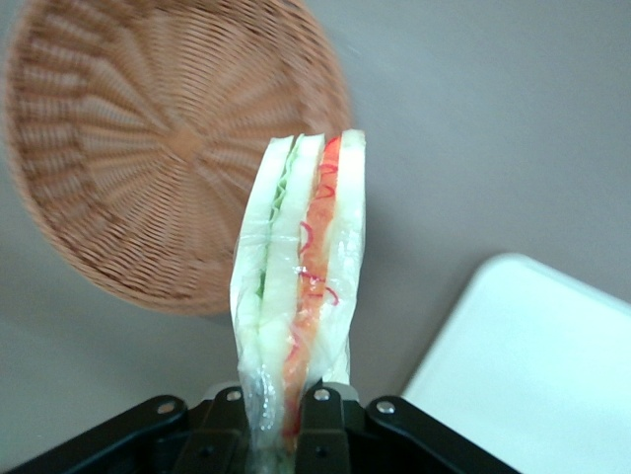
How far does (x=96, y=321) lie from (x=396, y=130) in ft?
1.22

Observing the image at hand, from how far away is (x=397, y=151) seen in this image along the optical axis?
0.34m

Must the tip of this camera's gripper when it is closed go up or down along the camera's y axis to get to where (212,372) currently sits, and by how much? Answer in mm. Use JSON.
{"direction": "down", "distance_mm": 89}

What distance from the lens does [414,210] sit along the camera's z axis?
0.35m

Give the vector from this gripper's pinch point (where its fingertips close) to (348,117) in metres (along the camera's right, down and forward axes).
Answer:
(0.034, -0.144, 0.116)

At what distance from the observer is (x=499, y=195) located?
33.6 centimetres

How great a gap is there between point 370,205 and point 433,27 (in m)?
0.15

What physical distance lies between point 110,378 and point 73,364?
0.05m

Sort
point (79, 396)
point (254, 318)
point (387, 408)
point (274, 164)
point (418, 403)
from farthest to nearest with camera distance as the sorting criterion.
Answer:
point (79, 396) → point (418, 403) → point (274, 164) → point (254, 318) → point (387, 408)

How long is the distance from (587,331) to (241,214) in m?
0.34

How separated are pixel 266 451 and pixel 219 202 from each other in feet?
0.88

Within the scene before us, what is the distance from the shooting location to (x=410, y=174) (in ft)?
1.12

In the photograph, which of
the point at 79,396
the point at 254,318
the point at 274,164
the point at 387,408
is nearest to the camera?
the point at 387,408

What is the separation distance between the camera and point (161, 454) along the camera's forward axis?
10.4cm

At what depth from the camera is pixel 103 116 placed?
34.9cm

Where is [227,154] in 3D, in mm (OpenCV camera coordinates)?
(-80, -77, 338)

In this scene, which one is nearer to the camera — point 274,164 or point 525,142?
point 274,164

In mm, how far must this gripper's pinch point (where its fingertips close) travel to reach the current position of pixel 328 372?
38

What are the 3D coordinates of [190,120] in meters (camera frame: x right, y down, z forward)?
(-0.112, -0.106, 0.335)

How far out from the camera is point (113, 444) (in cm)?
9.4

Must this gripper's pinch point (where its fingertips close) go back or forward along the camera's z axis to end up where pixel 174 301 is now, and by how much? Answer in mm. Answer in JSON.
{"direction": "forward", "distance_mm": 176}

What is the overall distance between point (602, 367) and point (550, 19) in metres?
0.31

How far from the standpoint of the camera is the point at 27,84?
1.031 feet

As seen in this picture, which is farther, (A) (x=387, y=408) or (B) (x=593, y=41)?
(B) (x=593, y=41)

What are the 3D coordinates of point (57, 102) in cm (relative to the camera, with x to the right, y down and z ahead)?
(-22.9, -12.3, 33.4)

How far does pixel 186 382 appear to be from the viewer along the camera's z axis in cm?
42.1
